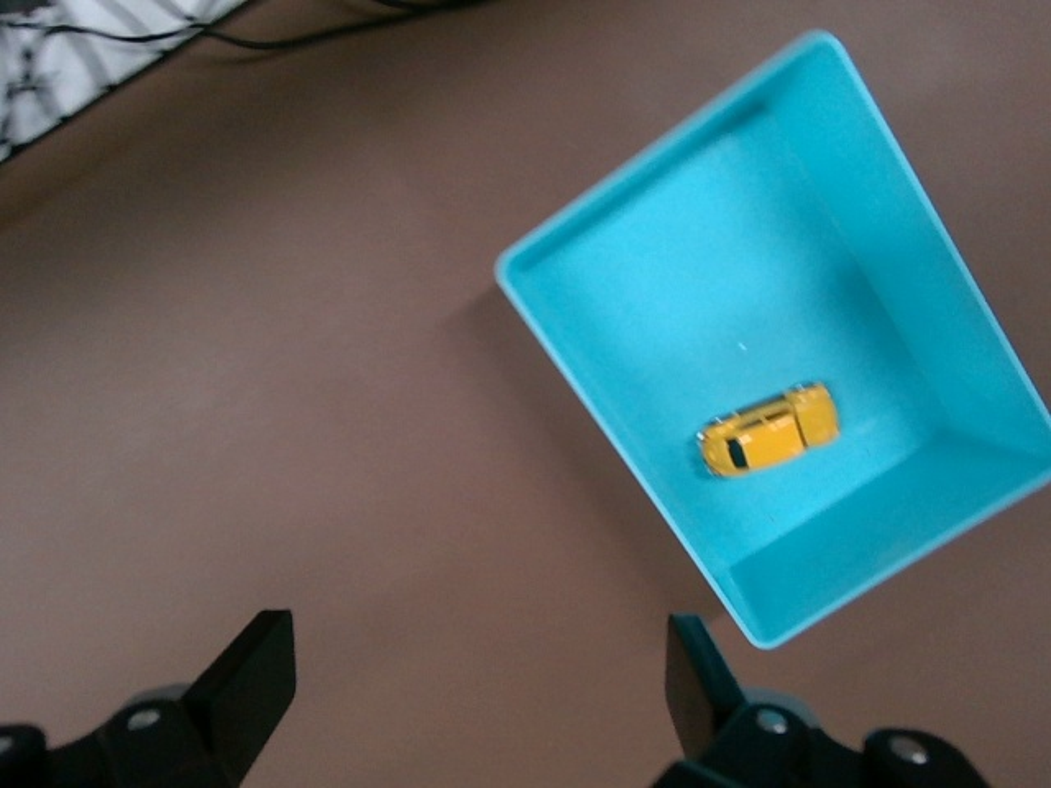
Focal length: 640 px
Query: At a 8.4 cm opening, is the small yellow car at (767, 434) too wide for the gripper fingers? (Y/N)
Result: N
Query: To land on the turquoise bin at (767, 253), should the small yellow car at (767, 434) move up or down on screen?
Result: Up
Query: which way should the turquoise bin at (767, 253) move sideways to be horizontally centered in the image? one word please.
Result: Left
